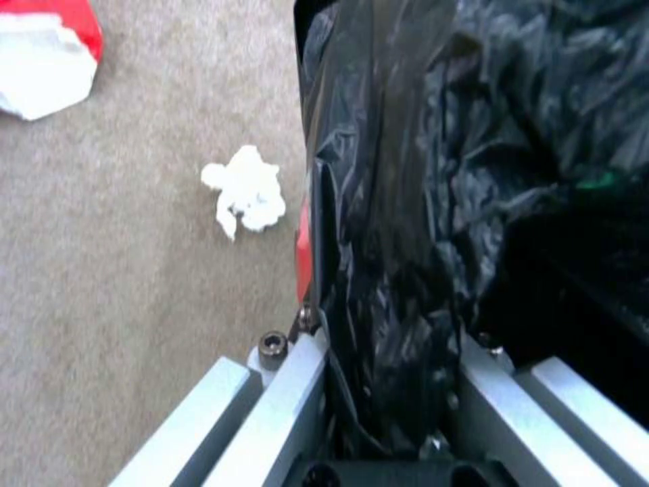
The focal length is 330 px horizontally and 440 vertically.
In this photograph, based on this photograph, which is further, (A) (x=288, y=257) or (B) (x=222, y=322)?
(A) (x=288, y=257)

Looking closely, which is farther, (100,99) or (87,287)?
(100,99)

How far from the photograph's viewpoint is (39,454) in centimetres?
26.2

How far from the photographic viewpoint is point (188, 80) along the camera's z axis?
1.361 ft

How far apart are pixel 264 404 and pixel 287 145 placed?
368 mm

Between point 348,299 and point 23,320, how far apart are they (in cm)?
32.0

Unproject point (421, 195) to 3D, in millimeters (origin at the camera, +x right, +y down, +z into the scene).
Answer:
(29, -9, 93)

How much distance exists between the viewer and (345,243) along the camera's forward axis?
109mm

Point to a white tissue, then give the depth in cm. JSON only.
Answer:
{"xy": [247, 189], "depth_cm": 37.2}

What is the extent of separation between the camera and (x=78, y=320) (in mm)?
296

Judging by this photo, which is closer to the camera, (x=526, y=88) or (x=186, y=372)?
(x=526, y=88)

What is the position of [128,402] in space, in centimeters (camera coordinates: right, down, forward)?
(-17.1, 10.9, 29.1)

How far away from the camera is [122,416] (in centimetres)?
28.6

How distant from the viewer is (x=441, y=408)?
107 mm

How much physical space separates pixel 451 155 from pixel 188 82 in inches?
15.81

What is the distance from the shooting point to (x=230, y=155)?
1.325 feet

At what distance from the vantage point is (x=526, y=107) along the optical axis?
93 millimetres

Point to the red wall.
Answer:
(304, 251)
